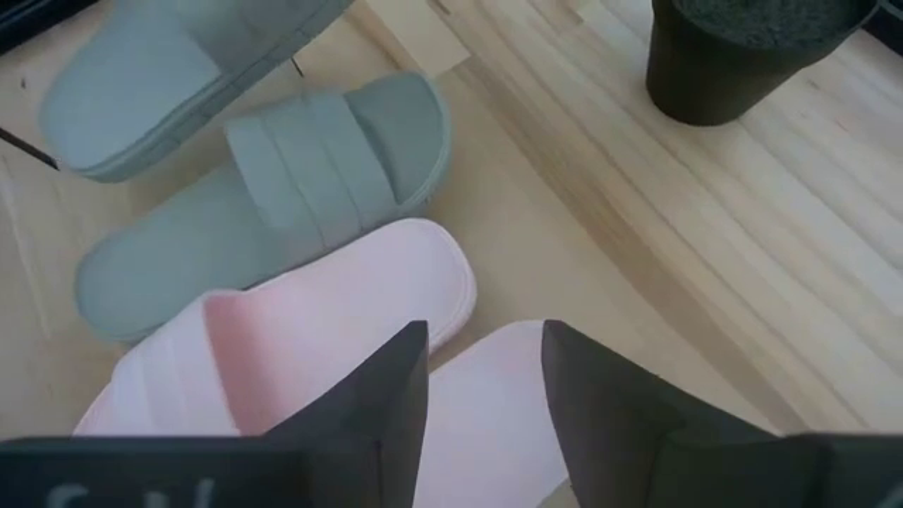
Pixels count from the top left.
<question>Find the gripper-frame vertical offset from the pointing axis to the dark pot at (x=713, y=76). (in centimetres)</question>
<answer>up 6.2</answer>
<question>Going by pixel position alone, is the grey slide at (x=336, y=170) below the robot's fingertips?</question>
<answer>nope</answer>
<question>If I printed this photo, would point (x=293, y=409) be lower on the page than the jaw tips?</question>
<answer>yep</answer>
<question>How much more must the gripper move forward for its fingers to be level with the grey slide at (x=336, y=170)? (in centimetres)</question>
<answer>17.0</answer>
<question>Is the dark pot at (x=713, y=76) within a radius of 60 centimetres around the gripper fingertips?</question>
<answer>yep</answer>
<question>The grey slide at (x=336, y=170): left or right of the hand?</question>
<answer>left</answer>
